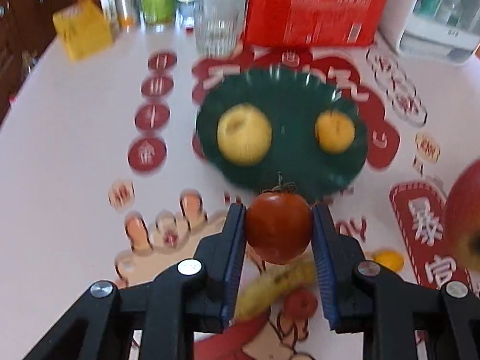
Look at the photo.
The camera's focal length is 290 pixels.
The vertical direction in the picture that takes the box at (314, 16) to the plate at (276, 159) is down.
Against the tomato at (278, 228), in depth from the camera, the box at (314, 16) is farther.
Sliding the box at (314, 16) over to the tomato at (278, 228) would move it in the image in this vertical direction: down.
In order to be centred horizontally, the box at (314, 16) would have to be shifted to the left.
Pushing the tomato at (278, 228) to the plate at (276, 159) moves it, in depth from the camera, farther
